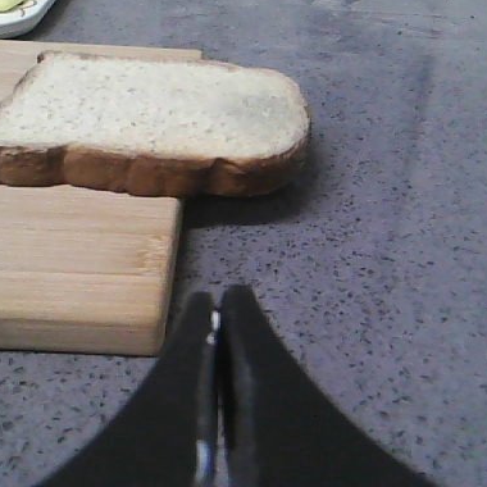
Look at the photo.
**Question:** How far left or right should I steer the arm to line up with the bread at column 136, row 127 (metres)?
**Answer:** 0.036 to the left

**Question:** Looking down the gripper's axis, how far ahead of the tips is the bread at column 136, row 127 (metres)? Digits only.
**Answer:** 0.152

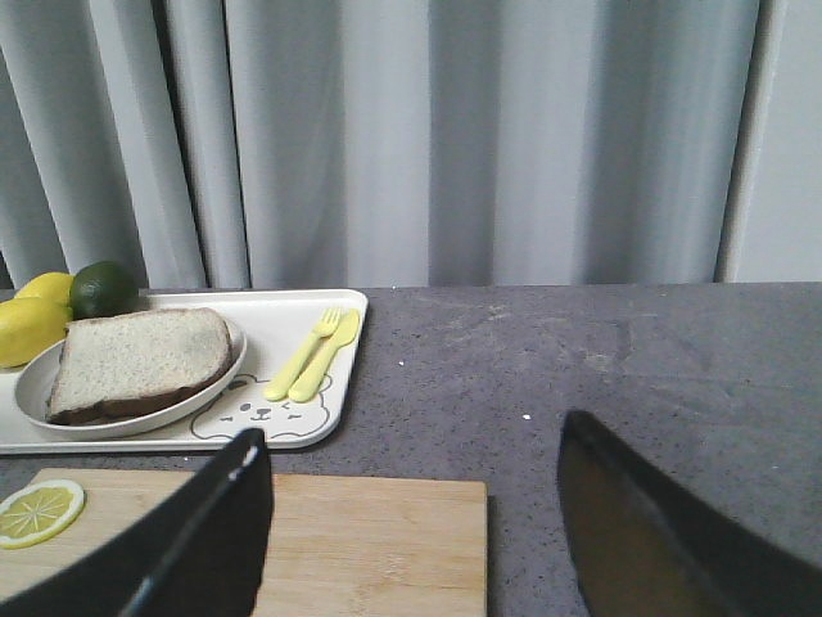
**Question:** How far left or right should I steer the arm to line up with the wooden board at column 361, row 546 (metres)?
**Answer:** 0.032 to the left

**Question:** Looking down the gripper's axis, how far ahead of the tips is the lemon at column 41, row 508 (metres)? Digits only.
**Answer:** 0.247

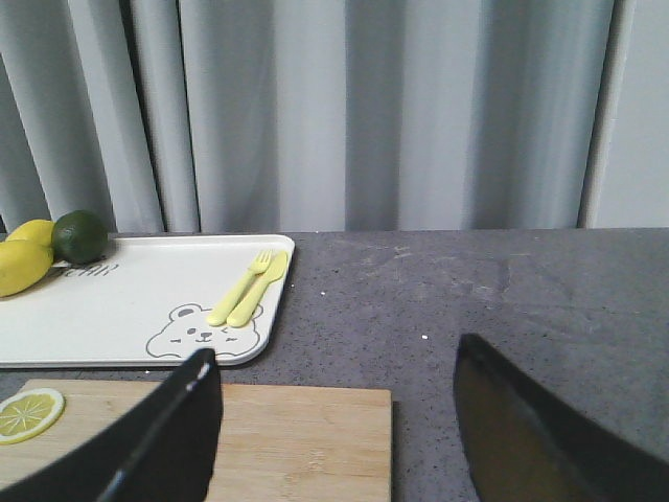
**Question:** How far left or right should I steer the arm to line up with the lemon at column 28, row 412 (metres)?
**Answer:** 0.251 to the left

**Question:** Looking down the gripper's axis, how far ahead of the tips is the lemon at column 28, row 412 (metres)? Digits only.
**Answer:** 0.246

